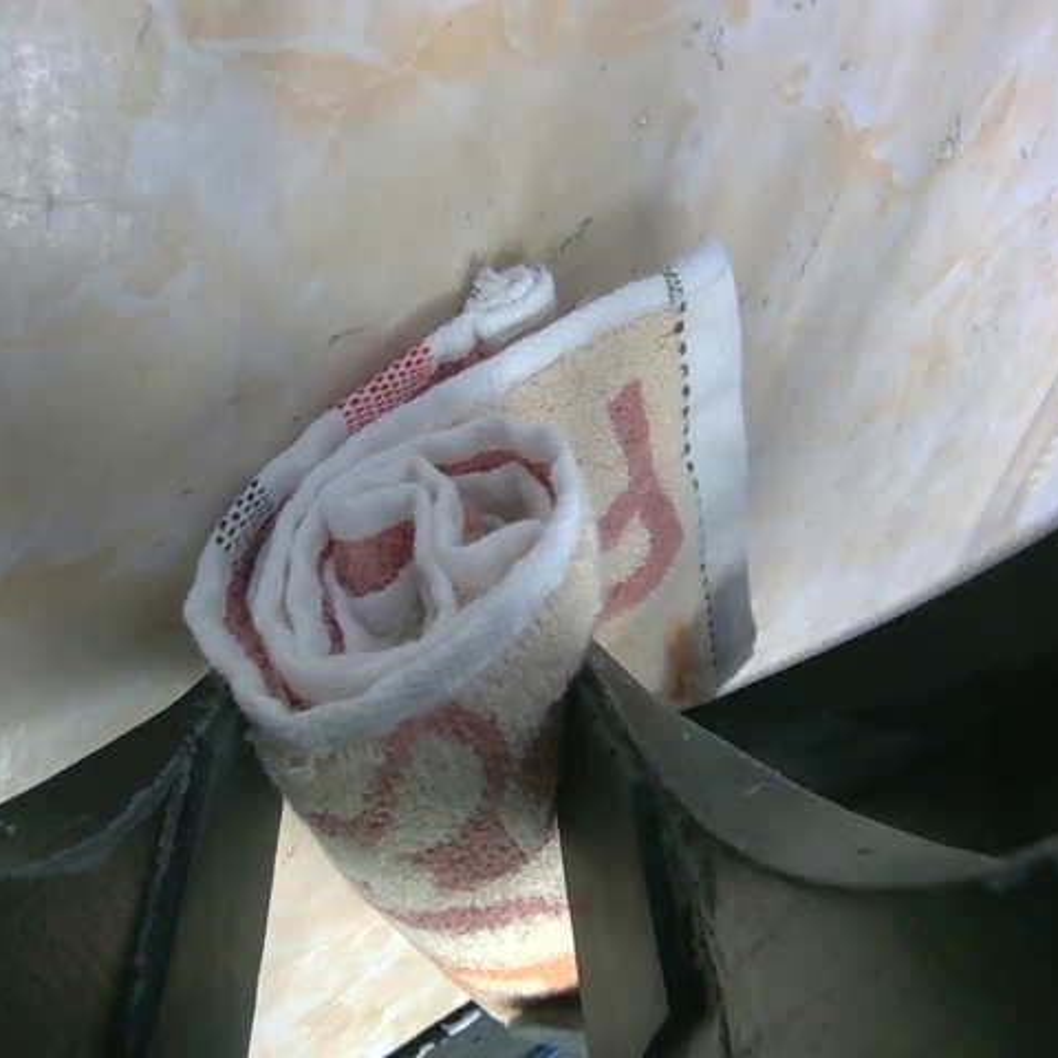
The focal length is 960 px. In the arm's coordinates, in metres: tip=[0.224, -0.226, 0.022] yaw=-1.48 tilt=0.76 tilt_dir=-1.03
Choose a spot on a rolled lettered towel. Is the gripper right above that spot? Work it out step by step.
Rolled lettered towel: pixel (437, 618)
Where the gripper would land: (350, 603)
Offset right in the image: about -0.013 m, after correcting for the viewing angle (in raw pixels, the point is right of the landing spot)
Offset up in the image: about 0.024 m
Image right, in the arm's axes = (cos(yaw), sin(yaw)) = (cos(-1.48), sin(-1.48)) = (0.091, -0.996)
Image up, in the arm's axes = (-sin(yaw), cos(yaw)) = (0.996, 0.091)
Move = offset right * image right + offset up * image up = -0.013 * (0.091, -0.996) + 0.024 * (0.996, 0.091) = (0.023, 0.015) m
New position = tip + move = (0.224, -0.226) + (0.023, 0.015) = (0.247, -0.211) m
Distance to move = sqrt(0.023^2 + 0.015^2) = 0.027 m
Lined up (within 0.02 m)? 0.027 >= 0.02, so no
